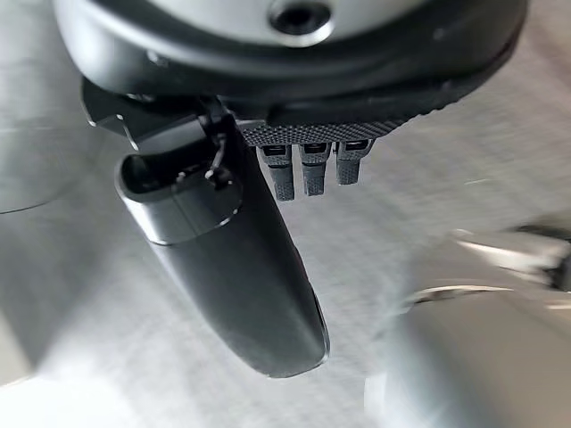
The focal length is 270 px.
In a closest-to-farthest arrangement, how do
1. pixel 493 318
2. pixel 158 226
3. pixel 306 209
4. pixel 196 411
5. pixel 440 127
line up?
1. pixel 158 226
2. pixel 493 318
3. pixel 440 127
4. pixel 306 209
5. pixel 196 411

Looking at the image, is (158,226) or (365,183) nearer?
(158,226)

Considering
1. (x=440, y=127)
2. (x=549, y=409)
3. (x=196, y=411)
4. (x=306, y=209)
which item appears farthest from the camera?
(x=196, y=411)

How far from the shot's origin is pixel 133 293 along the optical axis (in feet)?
3.41

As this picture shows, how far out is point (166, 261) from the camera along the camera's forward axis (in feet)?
0.24

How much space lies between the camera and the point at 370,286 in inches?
25.44

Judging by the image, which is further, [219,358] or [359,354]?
[219,358]

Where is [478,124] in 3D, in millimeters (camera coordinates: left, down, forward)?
(-406, -205, 564)

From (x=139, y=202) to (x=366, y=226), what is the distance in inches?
24.88

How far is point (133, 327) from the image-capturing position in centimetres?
104.3

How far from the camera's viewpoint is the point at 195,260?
0.07 meters

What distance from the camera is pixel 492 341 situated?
16.1 cm

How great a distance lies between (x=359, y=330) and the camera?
0.66m

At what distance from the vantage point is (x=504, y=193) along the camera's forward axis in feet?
1.80

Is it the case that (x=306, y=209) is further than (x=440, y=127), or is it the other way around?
(x=306, y=209)

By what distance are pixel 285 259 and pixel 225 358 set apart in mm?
886

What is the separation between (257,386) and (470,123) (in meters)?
0.87

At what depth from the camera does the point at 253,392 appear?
800 mm

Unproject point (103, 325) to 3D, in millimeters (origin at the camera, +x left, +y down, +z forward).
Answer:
(754, 429, 1130)

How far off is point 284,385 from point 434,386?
70.7 cm

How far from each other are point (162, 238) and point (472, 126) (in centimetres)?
69.0

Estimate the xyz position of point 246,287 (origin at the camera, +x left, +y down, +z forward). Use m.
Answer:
(0.011, 0.019, 0.078)
